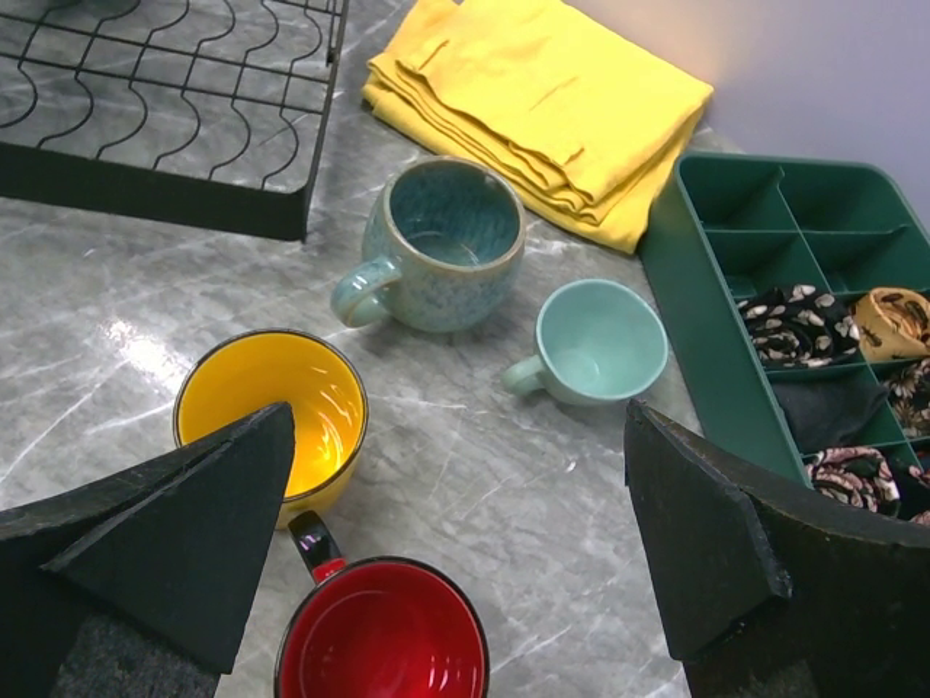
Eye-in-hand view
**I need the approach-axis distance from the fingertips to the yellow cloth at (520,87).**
419 mm

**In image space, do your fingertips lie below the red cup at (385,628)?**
no

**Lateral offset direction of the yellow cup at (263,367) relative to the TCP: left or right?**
left

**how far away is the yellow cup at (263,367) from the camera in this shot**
301 mm

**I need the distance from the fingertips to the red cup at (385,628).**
216 mm

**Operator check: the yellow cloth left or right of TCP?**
right

